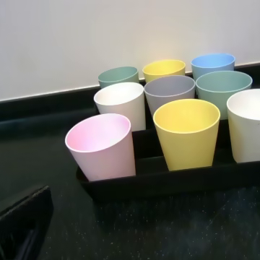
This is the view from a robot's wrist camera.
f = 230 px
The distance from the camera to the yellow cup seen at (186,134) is 0.254 m.
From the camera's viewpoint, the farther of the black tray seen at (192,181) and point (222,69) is point (222,69).
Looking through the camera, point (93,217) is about 0.299 m away.
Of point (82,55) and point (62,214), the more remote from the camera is point (82,55).
